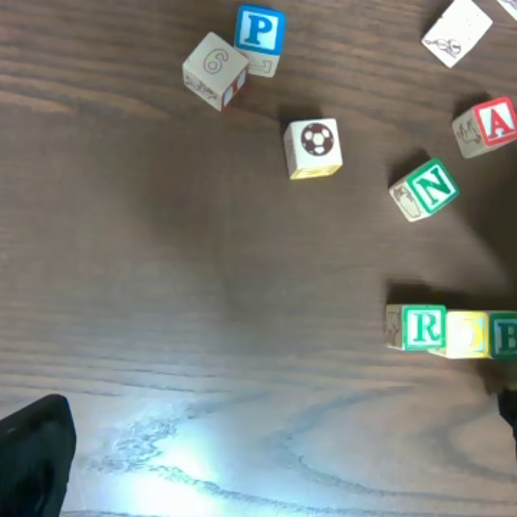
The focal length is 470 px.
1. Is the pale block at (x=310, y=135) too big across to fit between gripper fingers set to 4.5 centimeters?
No
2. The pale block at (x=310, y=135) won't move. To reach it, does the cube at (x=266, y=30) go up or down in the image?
Down
